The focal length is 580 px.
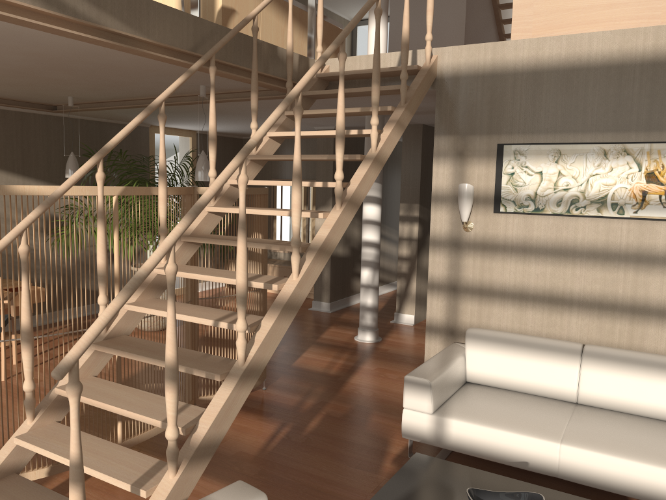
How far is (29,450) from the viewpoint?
270 centimetres

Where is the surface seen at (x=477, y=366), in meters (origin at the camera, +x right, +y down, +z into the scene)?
(0.95, 0.77, 3.81)

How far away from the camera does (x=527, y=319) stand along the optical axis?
161 inches

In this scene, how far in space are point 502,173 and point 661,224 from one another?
1.05 meters

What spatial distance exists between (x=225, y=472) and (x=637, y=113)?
3.35m

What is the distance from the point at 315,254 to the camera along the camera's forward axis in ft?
9.84

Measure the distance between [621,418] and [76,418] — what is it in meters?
2.88

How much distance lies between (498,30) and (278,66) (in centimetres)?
599

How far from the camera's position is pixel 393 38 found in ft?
27.2

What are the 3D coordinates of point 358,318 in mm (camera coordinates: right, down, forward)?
(326, 861, 7309)

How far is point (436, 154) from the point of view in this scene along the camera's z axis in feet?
14.2

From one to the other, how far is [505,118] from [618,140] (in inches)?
29.3

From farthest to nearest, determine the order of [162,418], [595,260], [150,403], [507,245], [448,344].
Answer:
[448,344], [507,245], [595,260], [150,403], [162,418]

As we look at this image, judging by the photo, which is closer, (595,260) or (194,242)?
(194,242)

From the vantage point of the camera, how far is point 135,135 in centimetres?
756

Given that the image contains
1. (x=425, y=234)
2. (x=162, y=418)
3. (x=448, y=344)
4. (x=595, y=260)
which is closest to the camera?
(x=162, y=418)

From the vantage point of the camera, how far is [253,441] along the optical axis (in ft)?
12.4

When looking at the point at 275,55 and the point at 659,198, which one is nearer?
the point at 659,198

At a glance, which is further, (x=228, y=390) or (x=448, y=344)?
(x=448, y=344)

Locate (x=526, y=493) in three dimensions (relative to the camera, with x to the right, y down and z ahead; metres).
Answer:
(0.83, 1.04, 2.46)

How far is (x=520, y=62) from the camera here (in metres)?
3.98

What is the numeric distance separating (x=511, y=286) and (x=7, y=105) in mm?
5292

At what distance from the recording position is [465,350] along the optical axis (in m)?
3.95
